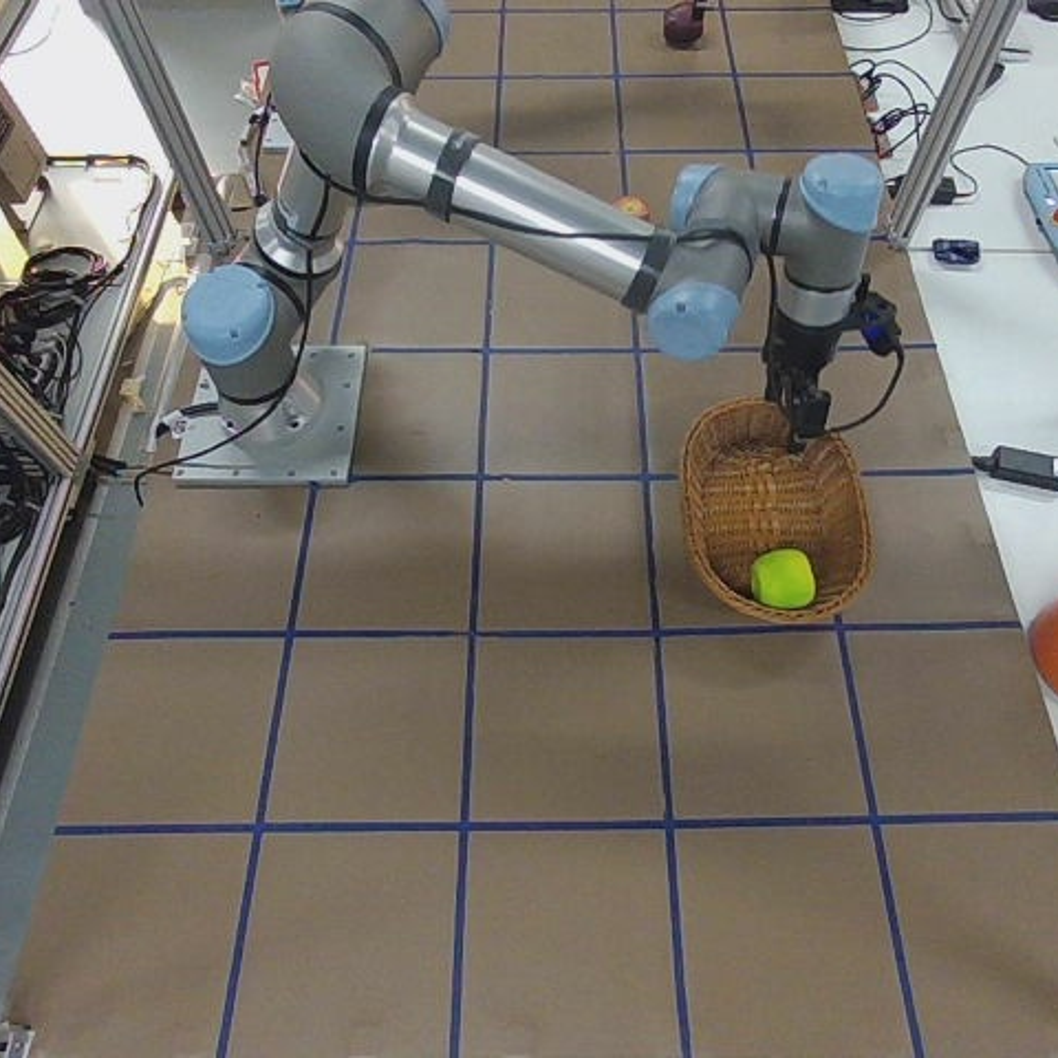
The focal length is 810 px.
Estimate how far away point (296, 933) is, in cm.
89.4
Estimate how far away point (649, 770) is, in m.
0.973
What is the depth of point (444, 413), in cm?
124.6
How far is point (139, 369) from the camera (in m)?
2.320
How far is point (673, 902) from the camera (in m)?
0.908
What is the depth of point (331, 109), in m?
0.694
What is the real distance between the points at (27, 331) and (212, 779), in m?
1.727
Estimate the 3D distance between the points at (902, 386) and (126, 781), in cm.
121.4
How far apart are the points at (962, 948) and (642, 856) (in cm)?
35.5
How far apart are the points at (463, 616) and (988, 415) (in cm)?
92.0
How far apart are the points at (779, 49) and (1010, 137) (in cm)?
51.5
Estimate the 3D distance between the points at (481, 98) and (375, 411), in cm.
79.1
